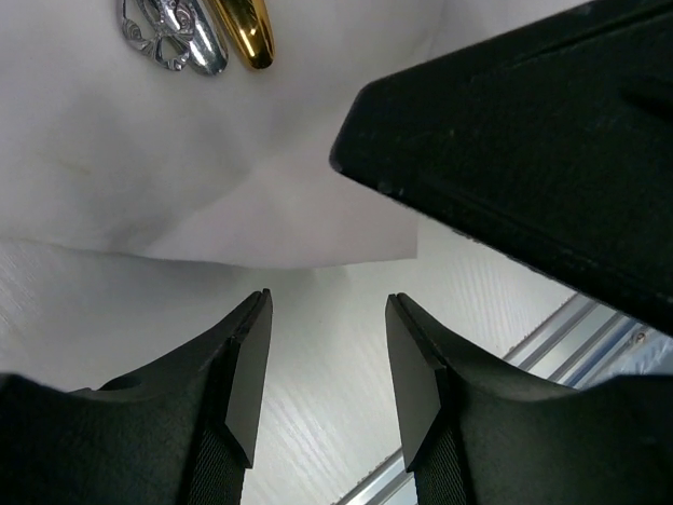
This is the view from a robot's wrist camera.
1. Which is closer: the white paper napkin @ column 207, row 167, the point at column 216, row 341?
point at column 216, row 341
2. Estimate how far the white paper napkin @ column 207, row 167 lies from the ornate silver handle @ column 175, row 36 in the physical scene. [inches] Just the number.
1.6
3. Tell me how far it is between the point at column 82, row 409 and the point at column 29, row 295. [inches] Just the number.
4.1
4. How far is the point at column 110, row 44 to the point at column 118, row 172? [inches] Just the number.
1.4
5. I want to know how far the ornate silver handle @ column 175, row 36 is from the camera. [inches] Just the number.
5.0
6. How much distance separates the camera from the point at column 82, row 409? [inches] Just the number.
1.7
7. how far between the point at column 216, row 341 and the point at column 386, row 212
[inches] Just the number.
4.1
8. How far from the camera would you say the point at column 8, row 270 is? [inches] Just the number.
4.7
